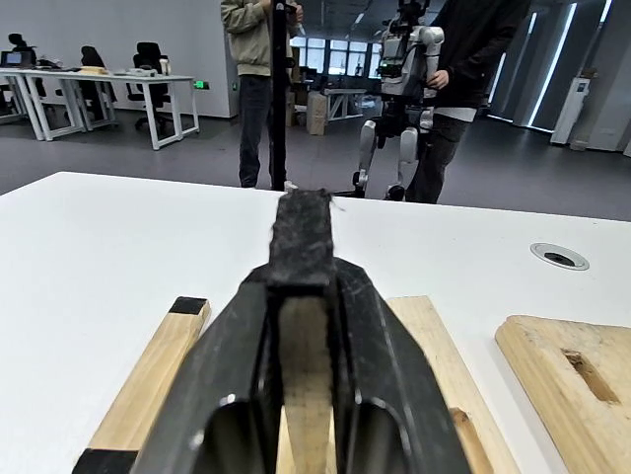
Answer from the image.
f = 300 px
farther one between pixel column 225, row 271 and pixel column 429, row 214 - Pixel column 429, row 214.
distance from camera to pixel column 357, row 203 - 38 cm.
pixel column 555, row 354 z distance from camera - 17 cm.
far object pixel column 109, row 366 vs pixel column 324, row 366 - Pixel column 109, row 366.
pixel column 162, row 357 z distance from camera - 16 cm.
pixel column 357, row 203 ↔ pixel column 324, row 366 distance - 33 cm.
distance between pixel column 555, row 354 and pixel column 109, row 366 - 25 cm.
